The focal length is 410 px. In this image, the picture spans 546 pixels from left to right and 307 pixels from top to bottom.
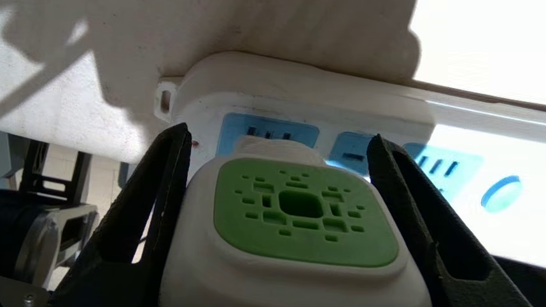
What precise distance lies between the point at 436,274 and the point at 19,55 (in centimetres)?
17.3

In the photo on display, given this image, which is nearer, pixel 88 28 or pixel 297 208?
pixel 297 208

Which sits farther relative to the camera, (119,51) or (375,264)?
(119,51)

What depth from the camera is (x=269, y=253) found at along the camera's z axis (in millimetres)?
75

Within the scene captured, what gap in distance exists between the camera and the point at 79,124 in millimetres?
186

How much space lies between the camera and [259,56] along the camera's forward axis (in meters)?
0.167

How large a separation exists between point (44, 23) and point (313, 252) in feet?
0.474

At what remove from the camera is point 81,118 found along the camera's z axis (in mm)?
184

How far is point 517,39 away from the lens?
6.56 inches

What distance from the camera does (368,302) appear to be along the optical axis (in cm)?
7.3

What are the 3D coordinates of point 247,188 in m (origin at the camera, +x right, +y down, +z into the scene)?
(-0.006, 0.008, 0.090)

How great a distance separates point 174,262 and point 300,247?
24mm

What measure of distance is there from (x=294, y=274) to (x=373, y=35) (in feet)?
0.390

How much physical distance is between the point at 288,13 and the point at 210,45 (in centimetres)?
3.3

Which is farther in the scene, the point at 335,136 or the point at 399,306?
the point at 335,136

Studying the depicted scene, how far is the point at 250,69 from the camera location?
0.159 meters

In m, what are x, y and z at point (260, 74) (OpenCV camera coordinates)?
(-0.005, -0.030, 0.158)

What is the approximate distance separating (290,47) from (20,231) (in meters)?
0.386

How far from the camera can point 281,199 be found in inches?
3.56

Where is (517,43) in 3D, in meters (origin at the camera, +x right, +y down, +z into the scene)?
(0.095, -0.043, 0.168)

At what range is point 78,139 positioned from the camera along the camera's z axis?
0.631 ft
